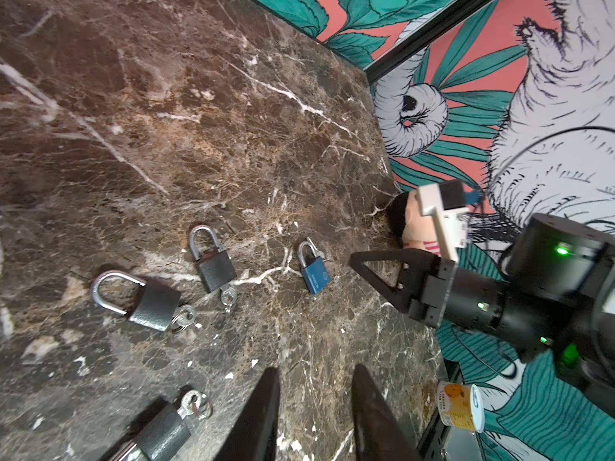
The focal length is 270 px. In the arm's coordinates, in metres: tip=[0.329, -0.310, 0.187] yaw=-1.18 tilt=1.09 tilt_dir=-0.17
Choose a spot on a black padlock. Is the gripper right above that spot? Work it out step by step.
Black padlock: at (213, 264)
Going straight down, the gripper lands at: (148, 362)
Error right in the picture: about 0.036 m
Error up in the picture: about 0.077 m
Picture right, in the arm's axes = (cos(yaw), sin(yaw)) = (cos(-1.18), sin(-1.18)) = (0.381, -0.925)
Picture up, in the arm's axes = (-sin(yaw), cos(yaw)) = (0.925, 0.381)
Move = error right * picture right + error up * picture up = 0.036 * (0.381, -0.925) + 0.077 * (0.925, 0.381) = (0.085, -0.004) m
Target = tip + move = (0.329, -0.310) + (0.085, -0.004) = (0.414, -0.314) m
Distance to move = sqrt(0.085^2 + (-0.004)^2) = 0.085 m
Lined up (within 0.02 m)? 0.085 >= 0.02, so no
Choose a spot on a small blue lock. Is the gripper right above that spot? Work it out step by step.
Small blue lock: at (315, 272)
Going straight down, the gripper lands at: (148, 362)
Error right in the picture: about 0.173 m
Error up in the picture: about 0.091 m
Picture right, in the arm's axes = (cos(yaw), sin(yaw)) = (cos(-1.18), sin(-1.18)) = (0.381, -0.925)
Picture up, in the arm's axes = (-sin(yaw), cos(yaw)) = (0.925, 0.381)
Move = error right * picture right + error up * picture up = 0.173 * (0.381, -0.925) + 0.091 * (0.925, 0.381) = (0.150, -0.125) m
Target = tip + move = (0.329, -0.310) + (0.150, -0.125) = (0.479, -0.435) m
Distance to move = sqrt(0.150^2 + (-0.125)^2) = 0.195 m
Lined up (within 0.02 m)? 0.195 >= 0.02, so no
